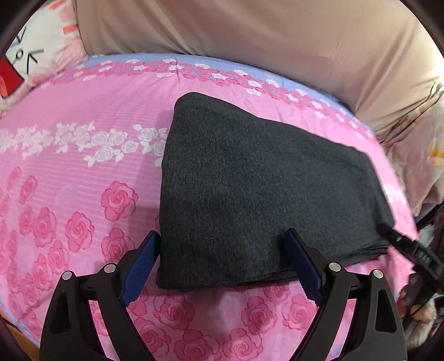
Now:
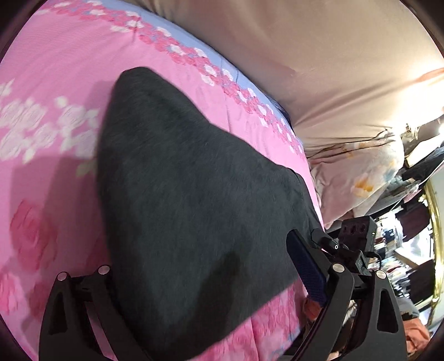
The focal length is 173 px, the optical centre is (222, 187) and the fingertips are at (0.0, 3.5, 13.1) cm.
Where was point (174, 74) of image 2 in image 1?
[221, 95]
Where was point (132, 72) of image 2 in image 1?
[182, 98]
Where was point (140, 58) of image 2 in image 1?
[189, 90]
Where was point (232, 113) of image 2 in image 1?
[283, 112]
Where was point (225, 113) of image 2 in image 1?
[276, 113]
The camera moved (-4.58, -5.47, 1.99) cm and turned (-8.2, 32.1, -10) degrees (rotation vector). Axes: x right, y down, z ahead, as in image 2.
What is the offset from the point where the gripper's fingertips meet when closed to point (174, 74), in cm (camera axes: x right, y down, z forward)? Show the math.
Match in image 1: (221, 95)
Lens distortion: too large to triangulate
Estimated depth ≈ 21.1 cm
Right of the camera ≈ -7.0 cm
Down from the camera ≈ -16.7 cm
Offset = (right, down, depth) − fingertips = (-7.0, -16.7, 21.1) − (0.0, 3.5, 13.1) = (-7.0, -20.2, 8.0) cm
Between the fingers? no
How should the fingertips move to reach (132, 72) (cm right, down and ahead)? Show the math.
Match in image 1: (182, 98)
Lens distortion: too large to triangulate
Estimated depth ≈ 12.6 cm
Right of the camera ≈ -8.9 cm
Down from the camera ≈ -11.3 cm
Offset = (right, down, depth) − fingertips = (-8.9, -11.3, 12.6) − (0.0, 3.5, 13.1) = (-8.9, -14.8, -0.5) cm
Between the fingers? no
